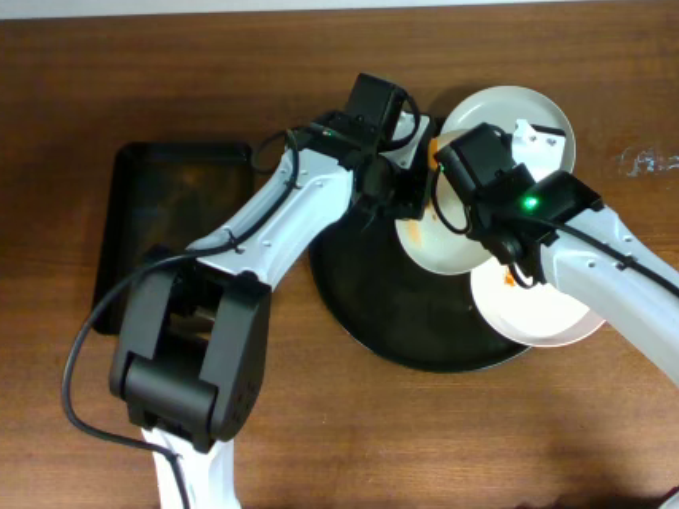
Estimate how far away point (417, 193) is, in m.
0.821
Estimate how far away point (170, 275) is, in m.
0.494
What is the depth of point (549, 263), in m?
0.558
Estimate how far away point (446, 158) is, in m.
0.655
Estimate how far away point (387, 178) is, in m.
0.778
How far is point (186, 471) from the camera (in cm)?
56.8
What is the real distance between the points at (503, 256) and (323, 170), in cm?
17.1
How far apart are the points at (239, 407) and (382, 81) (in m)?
0.352
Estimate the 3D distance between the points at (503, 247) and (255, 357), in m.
0.210
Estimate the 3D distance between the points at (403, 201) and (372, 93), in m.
0.150
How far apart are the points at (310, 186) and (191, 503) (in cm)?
28.0
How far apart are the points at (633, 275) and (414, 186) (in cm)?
35.7
